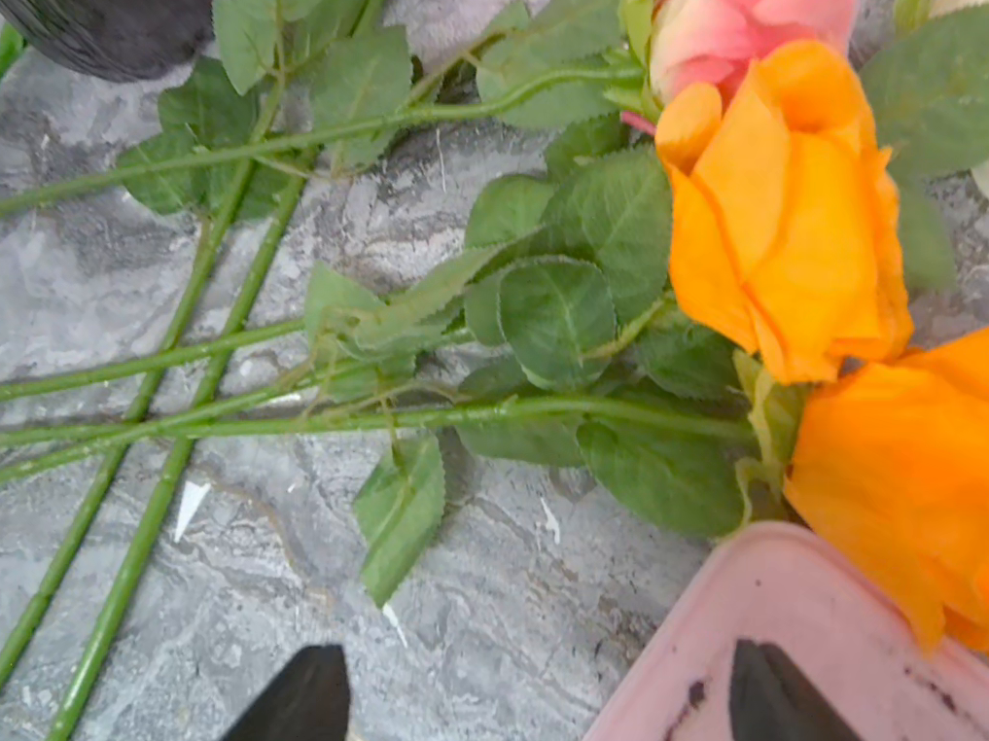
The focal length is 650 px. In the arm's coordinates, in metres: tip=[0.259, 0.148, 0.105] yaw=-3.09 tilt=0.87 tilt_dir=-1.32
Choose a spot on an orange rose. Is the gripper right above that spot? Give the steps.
Orange rose: at (946, 474)
Where the gripper would land: (626, 637)
Gap right in the image ≈ 0.071 m
Gap up in the image ≈ 0.031 m
Image right, in the arm's axes = (cos(yaw), sin(yaw)) = (cos(-3.09), sin(-3.09)) = (-0.999, -0.052)
Image up, in the arm's axes = (-sin(yaw), cos(yaw)) = (0.052, -0.999)
Move = gap right × image right + gap up × image up = 0.071 × (-0.999, -0.052) + 0.031 × (0.052, -0.999) = (-0.069, -0.035) m
Target = tip + move = (0.259, 0.148) + (-0.069, -0.035) = (0.190, 0.113) m
Length of the move = √((-0.069)² + (-0.035)²) = 0.077 m
Lined up (within 0.02 m)? 0.077 ≥ 0.02, so no
